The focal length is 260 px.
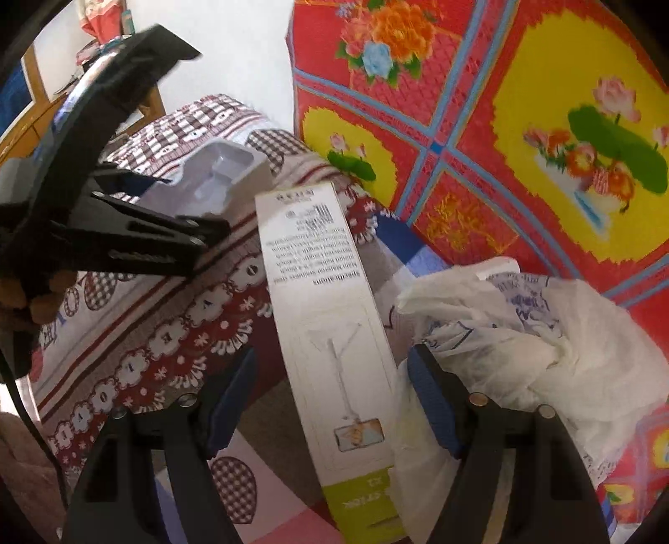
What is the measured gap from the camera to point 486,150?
11.0 cm

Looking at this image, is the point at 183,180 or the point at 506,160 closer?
the point at 506,160

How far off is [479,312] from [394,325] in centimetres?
6.2

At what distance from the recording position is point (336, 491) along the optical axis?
3.48 inches

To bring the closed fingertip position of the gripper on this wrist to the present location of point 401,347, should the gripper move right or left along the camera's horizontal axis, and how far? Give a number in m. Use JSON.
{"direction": "right", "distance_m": 0.042}

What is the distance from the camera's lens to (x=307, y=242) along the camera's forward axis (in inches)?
5.48

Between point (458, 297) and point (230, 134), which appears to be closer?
point (458, 297)

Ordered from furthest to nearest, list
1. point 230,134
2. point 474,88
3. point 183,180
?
point 230,134, point 183,180, point 474,88

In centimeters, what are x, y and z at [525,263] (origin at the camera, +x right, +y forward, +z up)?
(12.2, 13.3, 1.2)

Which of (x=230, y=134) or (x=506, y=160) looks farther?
(x=230, y=134)

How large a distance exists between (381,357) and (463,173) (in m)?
0.118

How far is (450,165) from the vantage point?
136 millimetres

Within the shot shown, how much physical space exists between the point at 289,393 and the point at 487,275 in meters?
0.137

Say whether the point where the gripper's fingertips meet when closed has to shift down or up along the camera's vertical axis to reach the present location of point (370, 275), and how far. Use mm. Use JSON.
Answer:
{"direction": "up", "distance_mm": 40}

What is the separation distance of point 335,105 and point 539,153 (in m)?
0.150

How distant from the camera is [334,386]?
110mm

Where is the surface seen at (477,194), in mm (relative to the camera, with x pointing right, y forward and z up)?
(88, 135, 53)

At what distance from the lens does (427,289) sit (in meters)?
0.127

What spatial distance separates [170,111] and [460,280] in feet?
3.647

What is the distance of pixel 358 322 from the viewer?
12.4 centimetres

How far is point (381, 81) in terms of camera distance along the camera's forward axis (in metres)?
0.124

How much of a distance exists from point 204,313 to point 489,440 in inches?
6.64

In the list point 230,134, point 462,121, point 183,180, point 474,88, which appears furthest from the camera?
point 230,134

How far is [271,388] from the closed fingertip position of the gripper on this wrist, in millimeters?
50

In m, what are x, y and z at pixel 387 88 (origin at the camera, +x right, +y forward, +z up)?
(0.032, 0.126, 0.121)

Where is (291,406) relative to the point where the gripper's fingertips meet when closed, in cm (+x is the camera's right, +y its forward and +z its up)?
(-2.7, 1.0, -3.8)

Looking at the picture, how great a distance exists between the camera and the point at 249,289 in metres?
0.167
